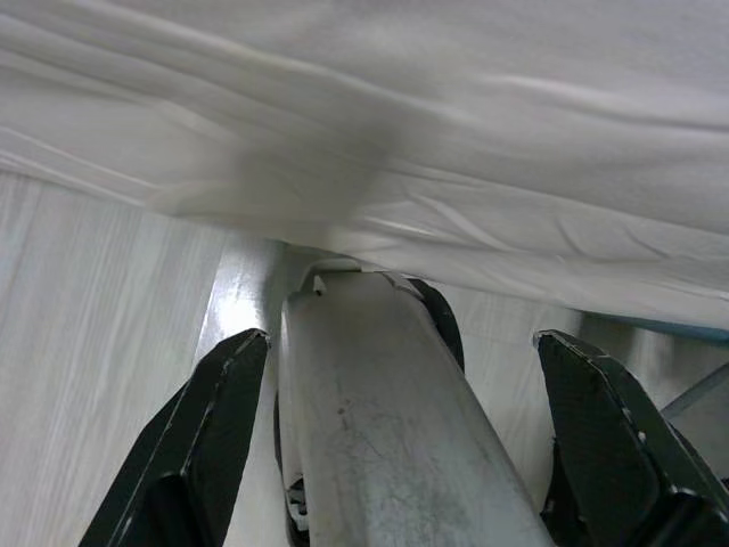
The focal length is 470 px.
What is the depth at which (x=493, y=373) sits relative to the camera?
21.10 inches

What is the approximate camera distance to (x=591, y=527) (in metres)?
0.09

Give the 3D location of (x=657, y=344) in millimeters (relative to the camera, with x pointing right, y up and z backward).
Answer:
(369, -91, -585)

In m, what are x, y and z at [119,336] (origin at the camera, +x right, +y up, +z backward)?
(-0.260, -0.066, -0.480)

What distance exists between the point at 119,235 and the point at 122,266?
3.2cm

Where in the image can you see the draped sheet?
(456, 149)

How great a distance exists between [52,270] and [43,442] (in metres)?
0.17

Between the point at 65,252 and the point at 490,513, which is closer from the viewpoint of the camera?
the point at 490,513

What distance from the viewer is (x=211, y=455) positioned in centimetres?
7.7

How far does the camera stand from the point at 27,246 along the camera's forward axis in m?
0.46

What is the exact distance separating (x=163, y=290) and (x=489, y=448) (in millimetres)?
435

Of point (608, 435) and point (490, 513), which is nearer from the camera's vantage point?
point (608, 435)

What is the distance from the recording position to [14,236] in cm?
46.1

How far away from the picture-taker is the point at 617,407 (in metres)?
0.08

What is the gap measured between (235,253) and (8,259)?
0.22 meters

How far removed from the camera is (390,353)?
16.3 cm

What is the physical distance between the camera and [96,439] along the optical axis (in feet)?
1.55
